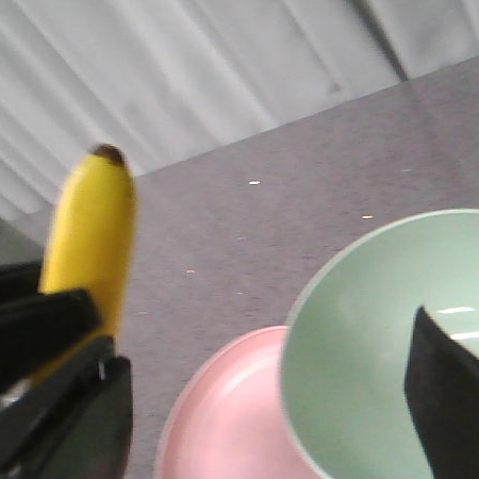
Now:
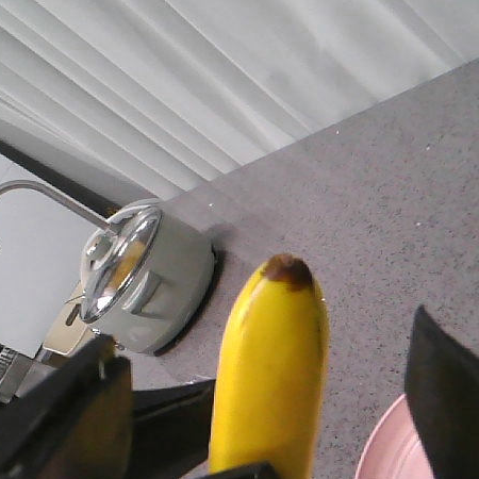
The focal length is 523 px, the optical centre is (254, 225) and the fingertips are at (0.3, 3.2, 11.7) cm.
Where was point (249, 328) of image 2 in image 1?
[79, 186]
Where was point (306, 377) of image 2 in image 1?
[117, 228]
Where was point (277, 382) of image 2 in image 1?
[96, 229]
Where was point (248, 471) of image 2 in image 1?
[72, 293]
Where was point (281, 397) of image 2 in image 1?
[98, 241]
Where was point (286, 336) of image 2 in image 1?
[104, 196]
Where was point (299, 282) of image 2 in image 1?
[116, 160]
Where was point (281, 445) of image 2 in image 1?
[97, 280]
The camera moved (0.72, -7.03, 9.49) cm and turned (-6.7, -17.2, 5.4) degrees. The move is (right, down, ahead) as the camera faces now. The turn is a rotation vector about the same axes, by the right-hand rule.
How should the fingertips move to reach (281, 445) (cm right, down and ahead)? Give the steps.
Match in image 1: (97, 280)
Lens distortion: small
Without the rotation = (97, 280) rotated by (6.7, 17.2, -5.4) degrees = (262, 224)
Disparity in y = 224 - 445 = -221 px
Pixels from centre = 224 - 225 = -1 px
Depth = (focal length * move down - pixels from centre * move ahead) / disparity = (523 * (-7.03) - (-1) * 9.49) / (-221) = (-3676.69 - (-9.49)) / (-221) = -3667.2 / (-221) = 16.6 cm
Right of the camera = (x - centre x) * depth / focal length = (281 - 254) * 16.6 / 523 = 0.9 cm
Down from the camera = (y - centre y) * depth / focal length = (445 - 225) * 16.6 / 523 = 7.0 cm
From the fingertips = (right, down, depth) - fingertips = (0.9, 7.0, 16.6) - (0.3, 3.2, 11.7) = (0.6, 3.8, 4.9) cm
If I closed now, would that point be between the fingertips? no
